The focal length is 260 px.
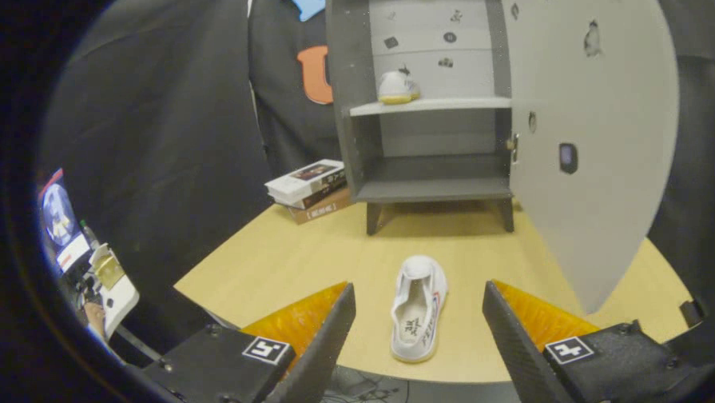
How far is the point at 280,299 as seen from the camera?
0.471 m

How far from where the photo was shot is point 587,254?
0.636ft

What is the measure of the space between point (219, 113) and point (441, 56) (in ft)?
3.035

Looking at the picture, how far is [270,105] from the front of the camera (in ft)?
3.455

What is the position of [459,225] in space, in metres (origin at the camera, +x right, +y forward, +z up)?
(0.266, 0.639, -0.077)

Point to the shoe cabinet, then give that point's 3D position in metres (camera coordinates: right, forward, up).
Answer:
[423,66], at (0.174, 0.637, 0.451)

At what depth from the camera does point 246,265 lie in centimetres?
59.2

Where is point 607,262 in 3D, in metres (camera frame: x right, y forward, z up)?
(0.234, 0.153, -0.077)

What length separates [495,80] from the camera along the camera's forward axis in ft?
1.873

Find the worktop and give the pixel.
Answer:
(272, 262)

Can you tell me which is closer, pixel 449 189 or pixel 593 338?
pixel 593 338

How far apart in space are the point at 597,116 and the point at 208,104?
1225 millimetres

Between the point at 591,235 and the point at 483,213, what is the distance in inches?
19.54

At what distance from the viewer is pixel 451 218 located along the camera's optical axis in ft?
2.225

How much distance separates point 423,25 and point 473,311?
841 millimetres

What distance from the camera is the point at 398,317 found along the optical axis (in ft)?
1.191

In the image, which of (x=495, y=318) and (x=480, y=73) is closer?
(x=495, y=318)

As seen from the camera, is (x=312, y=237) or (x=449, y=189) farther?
(x=312, y=237)

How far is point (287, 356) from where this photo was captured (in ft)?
0.248
